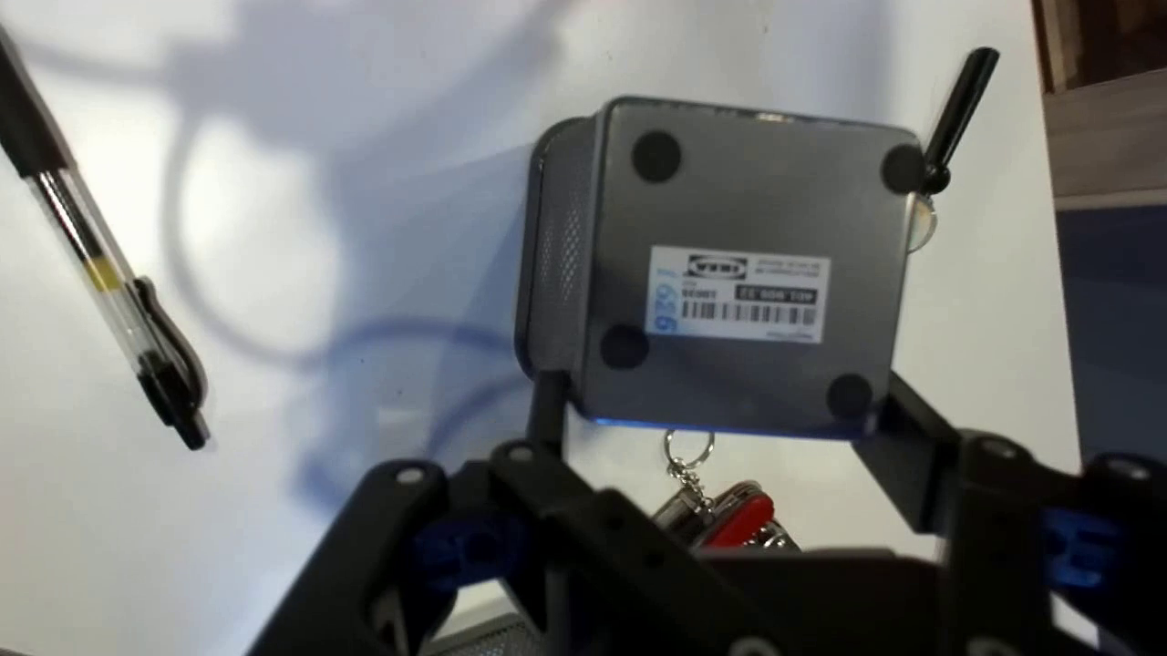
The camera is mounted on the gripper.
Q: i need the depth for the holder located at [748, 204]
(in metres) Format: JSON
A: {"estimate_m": 0.14}
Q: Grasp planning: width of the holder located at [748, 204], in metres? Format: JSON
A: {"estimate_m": 0.07}
